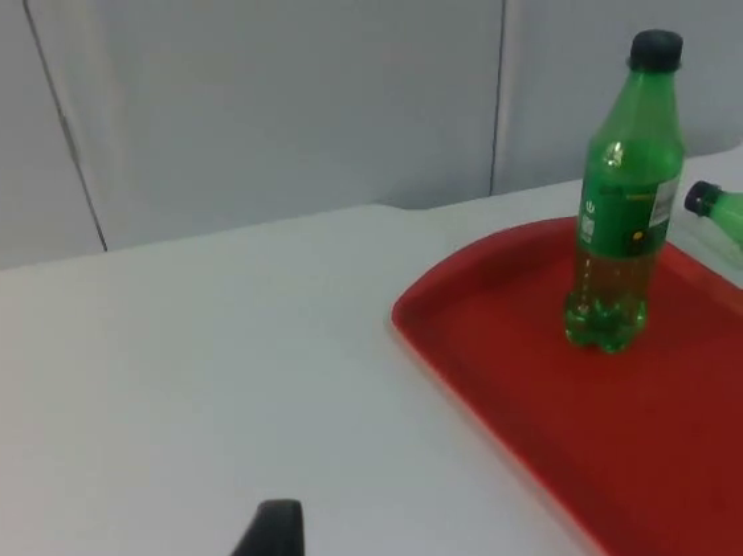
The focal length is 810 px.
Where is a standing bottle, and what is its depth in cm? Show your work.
Pixel: (617, 225)
Opposite edges: (591, 347), (665, 30)
Span in the image = sqrt((665 - 591)^2 + (347 - 30)^2) = 326 px
True span: about 23.6 cm
Depth = focal length * true span / span in the image = 810 * 23.6 / 326 = 58.6 cm
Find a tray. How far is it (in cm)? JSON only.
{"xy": [637, 438], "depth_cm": 56.6}
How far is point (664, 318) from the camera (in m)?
0.659
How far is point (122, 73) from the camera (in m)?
0.683
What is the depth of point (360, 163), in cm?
79.4
